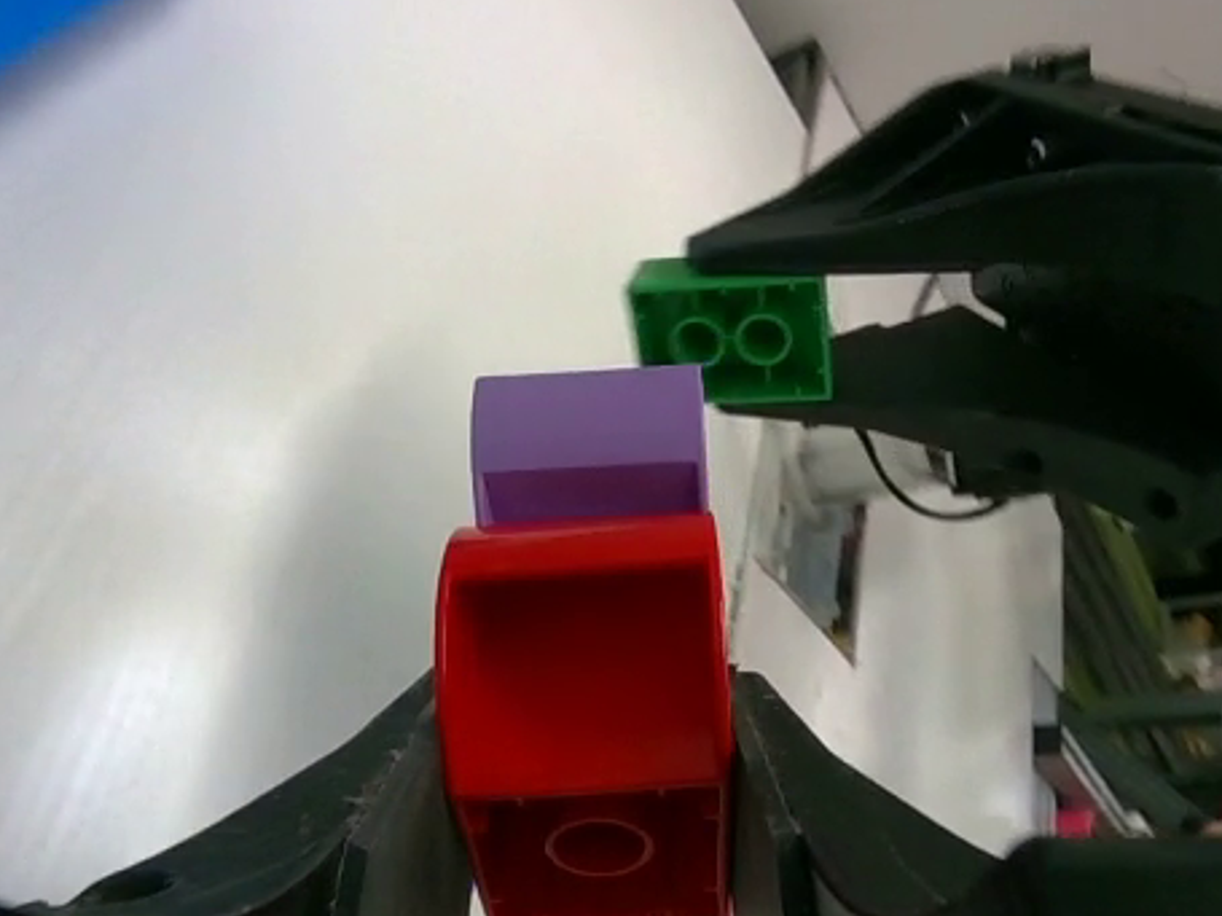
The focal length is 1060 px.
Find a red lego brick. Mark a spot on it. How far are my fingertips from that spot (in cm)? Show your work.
Where the fingertips would meet: at (601, 691), depth ≈ 14.9 cm
Red lego brick: at (581, 651), depth ≈ 12.2 cm
Forward = object depth − fingertip depth = 12.2 − 14.9 = -2.7 cm
Right of the fingertips ≈ -0.1 cm
Down from the fingertips ≈ -0.8 cm
Total distance = √(forward² + right² + down²) = √((-2.7)² + (-0.1)² + (-0.8)²) = 2.8 cm
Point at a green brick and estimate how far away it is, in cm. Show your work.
Location: (756, 331)
Edges: (635, 330), (828, 330)
Apparent span = 828 − 635 = 193 px
True span ≈ 4.6 cm
Depth = focal length × true span ÷ apparent span = 1060 × 4.6 ÷ 193 = 25.3 cm
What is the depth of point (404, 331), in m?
0.366
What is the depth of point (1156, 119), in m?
0.212
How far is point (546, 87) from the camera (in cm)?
45.9
